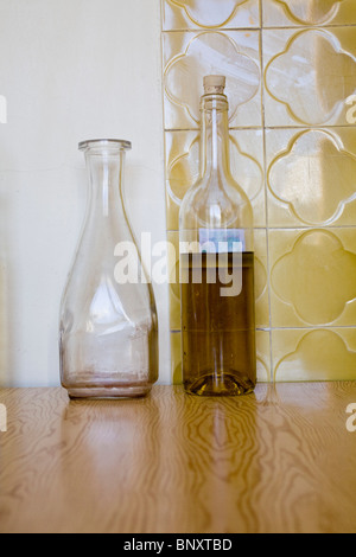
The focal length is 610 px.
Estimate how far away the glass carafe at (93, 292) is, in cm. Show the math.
Edges: (109, 139), (107, 397)
True size: about 33.7 cm
Size in the image = sqrt((109 - 107)^2 + (397 - 139)^2) = 258 px
Distance from the camera = focal length * true size / size in the image = 610 * 33.7 / 258 = 79.7 cm
